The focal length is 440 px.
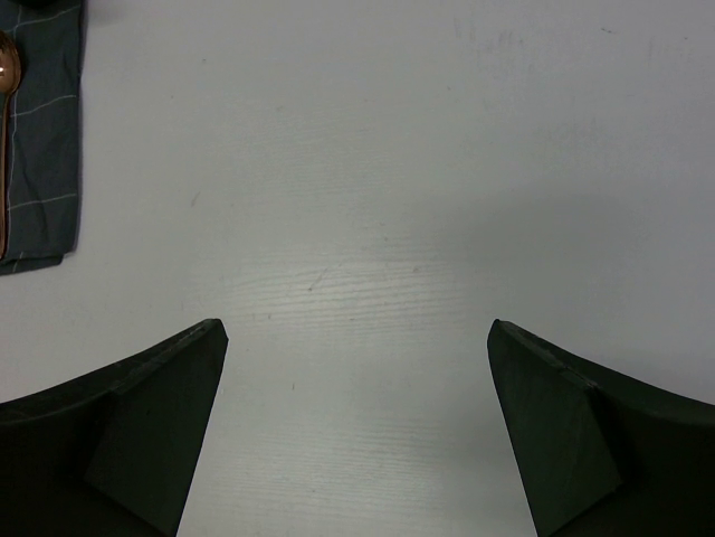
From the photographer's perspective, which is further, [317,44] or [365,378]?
[317,44]

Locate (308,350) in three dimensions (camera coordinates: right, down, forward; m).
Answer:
(-0.031, 0.058, 0.303)

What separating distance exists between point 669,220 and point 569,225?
57 millimetres

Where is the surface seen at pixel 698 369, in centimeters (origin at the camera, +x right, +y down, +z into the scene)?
(19.9, 5.9, 25.1)

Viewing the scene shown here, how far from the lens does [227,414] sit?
1.016 feet

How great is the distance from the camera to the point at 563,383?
9.2 centimetres

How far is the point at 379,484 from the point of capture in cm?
28.0

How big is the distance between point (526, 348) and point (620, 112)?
0.242 m

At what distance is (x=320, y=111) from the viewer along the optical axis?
32.8 cm

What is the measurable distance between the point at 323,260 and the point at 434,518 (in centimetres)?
18.0

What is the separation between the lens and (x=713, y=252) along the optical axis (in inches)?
10.15

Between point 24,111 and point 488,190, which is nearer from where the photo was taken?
point 488,190

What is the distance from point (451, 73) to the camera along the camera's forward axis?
1.016 ft

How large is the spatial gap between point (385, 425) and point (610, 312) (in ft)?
0.511

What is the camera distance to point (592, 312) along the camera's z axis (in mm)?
268

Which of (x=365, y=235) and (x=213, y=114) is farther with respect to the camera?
(x=213, y=114)

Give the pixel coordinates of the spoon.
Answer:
[6, 134]

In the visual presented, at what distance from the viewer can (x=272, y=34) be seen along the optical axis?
1.140ft
